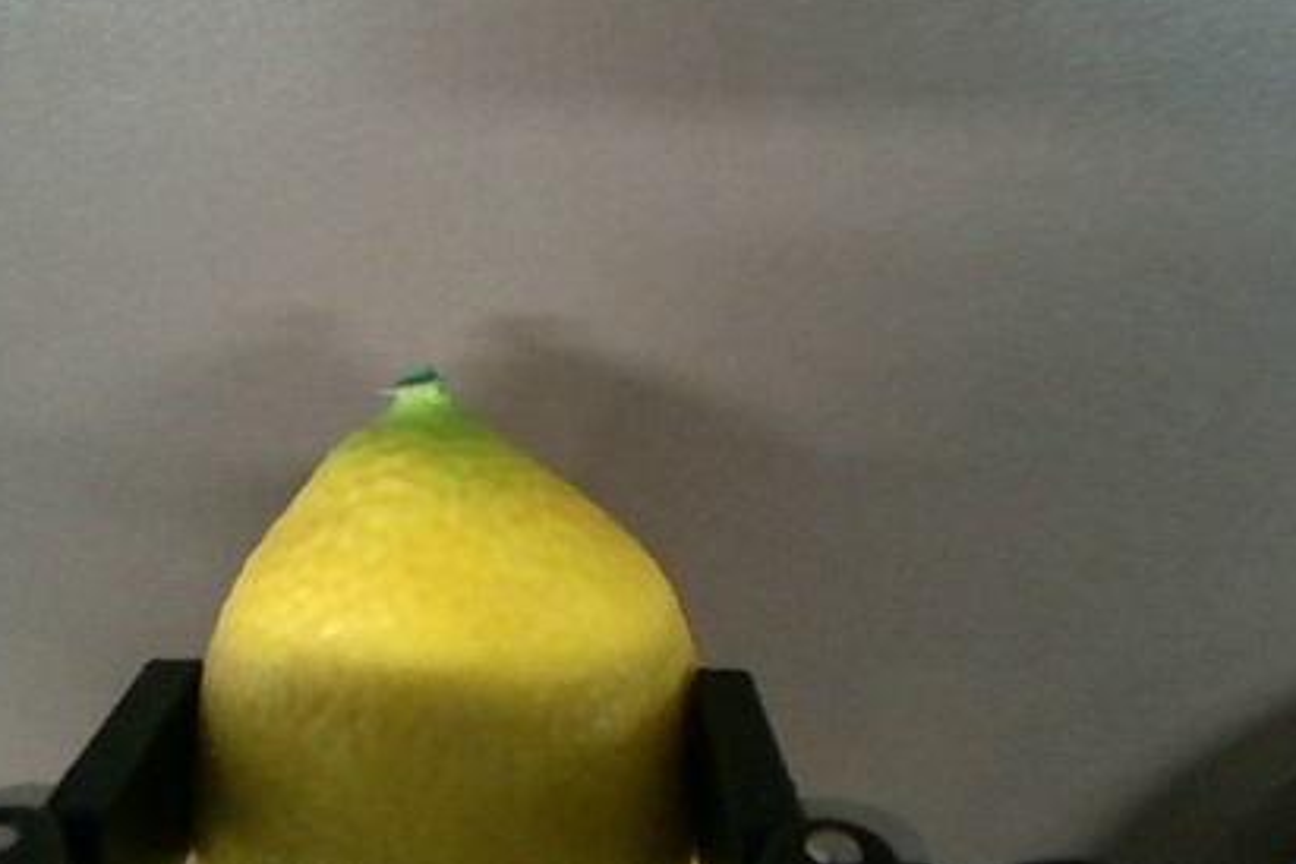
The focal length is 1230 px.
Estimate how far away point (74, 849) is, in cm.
11.9
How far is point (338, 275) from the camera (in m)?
0.185
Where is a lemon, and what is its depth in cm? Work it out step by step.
Pixel: (455, 657)
Opposite edges: (203, 704), (682, 704)
Apparent size = 682 - 203 = 479 px
Actual size ≈ 5.7 cm
Depth = focal length × actual size / apparent size = 1230 × 5.7 / 479 = 14.6 cm
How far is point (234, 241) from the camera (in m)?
0.184
